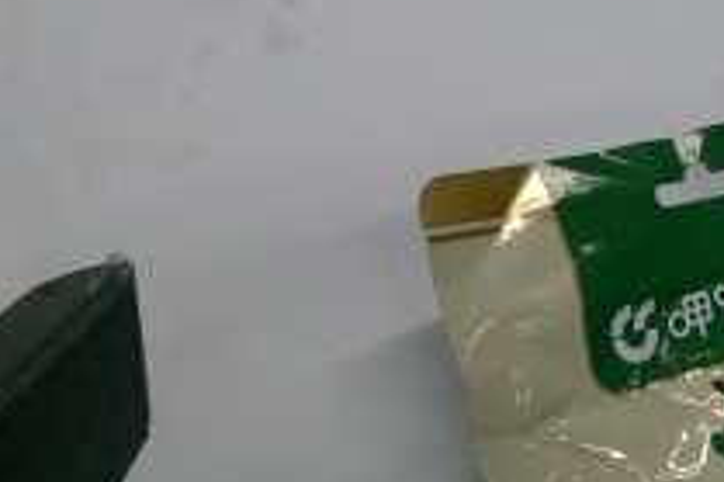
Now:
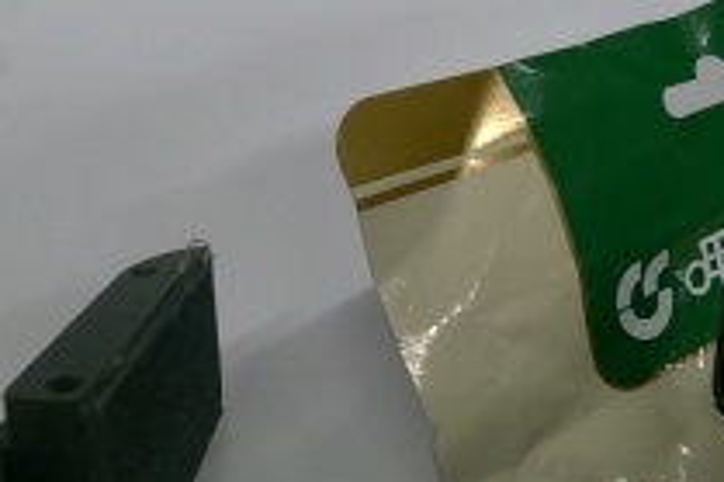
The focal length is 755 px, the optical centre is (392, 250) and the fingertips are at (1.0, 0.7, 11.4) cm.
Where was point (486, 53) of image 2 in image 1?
[530, 154]
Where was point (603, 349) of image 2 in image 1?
[599, 364]
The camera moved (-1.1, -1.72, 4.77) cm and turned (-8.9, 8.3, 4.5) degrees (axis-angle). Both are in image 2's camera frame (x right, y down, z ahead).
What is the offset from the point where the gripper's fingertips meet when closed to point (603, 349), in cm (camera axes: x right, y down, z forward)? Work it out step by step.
In image 1: (599, 364)
Lens distortion: small
With the camera's turn undone = (599, 364) rotated by (8.9, -8.3, -4.5) degrees = (487, 233)
Parallax in x = 487 − 603 = -116 px
Pixels from centre = 487 − 392 = 95 px
Depth = (focal length × move right − pixels from centre × move ahead) ÷ parallax = (755 × (-1.1) − 95 × 4.77) ÷ (-116) = (-830.5 − 453.15) ÷ (-116) = -1283.65 ÷ (-116) = 11.1 cm
Right of the camera = (x − centre x) × depth ÷ focal length = (603 − 392) × 11.1 ÷ 755 = 3.1 cm
Down from the camera = (y − centre y) × depth ÷ focal length = (349 − 250) × 11.1 ÷ 755 = 1.5 cm
Offset = (right, down, depth) − fingertips = (3.1, 1.5, 11.1) − (1.0, 0.7, 11.4) = (2.1, 0.8, -0.3) cm
Would the fingertips close on that exact spot? maybe
